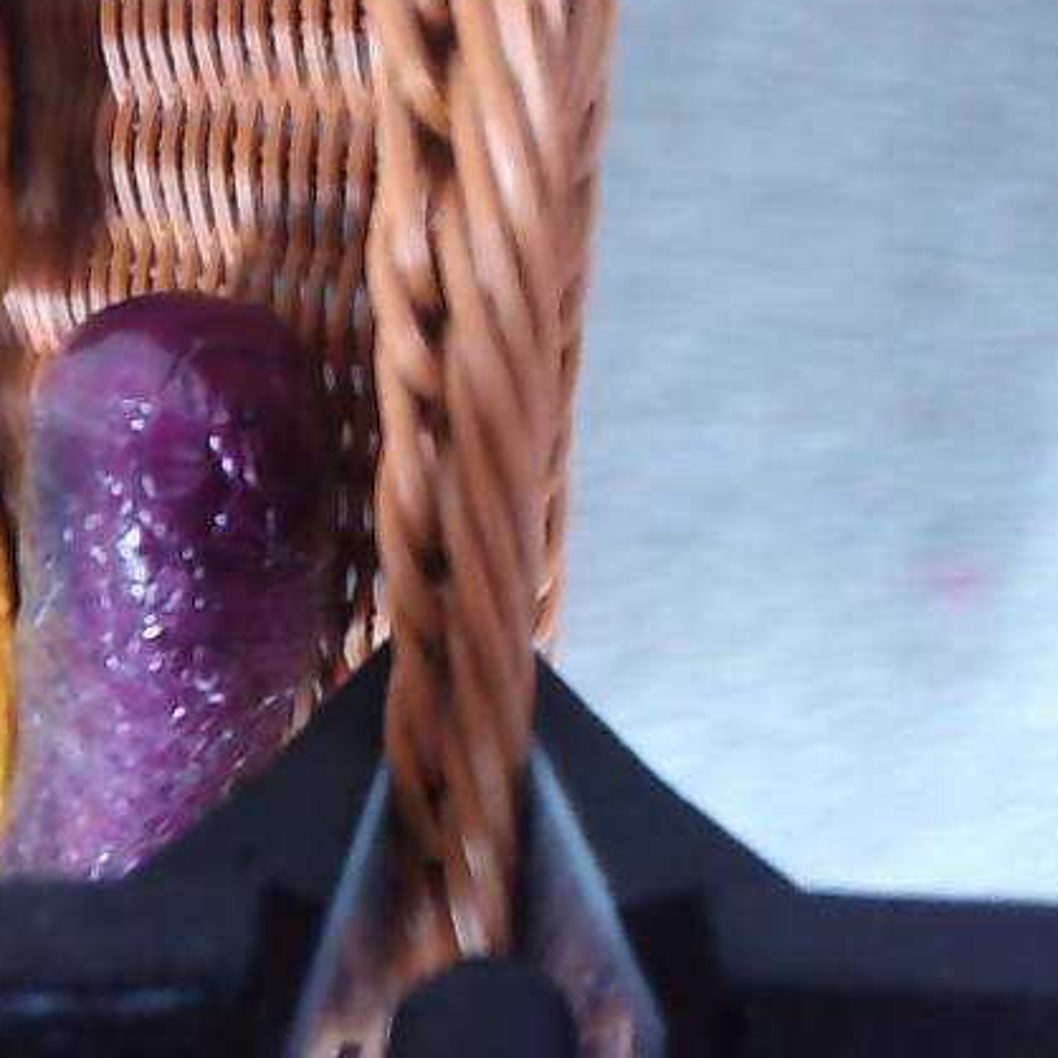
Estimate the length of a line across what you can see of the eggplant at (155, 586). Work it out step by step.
Actual span ≈ 4.1 cm
Edges: (21, 577), (324, 599)
Apparent span = √((324 - 21)² + (599 - 577)²) = 304 px
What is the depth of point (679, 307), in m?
0.25
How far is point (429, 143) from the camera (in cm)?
9.3
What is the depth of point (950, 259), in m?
0.23
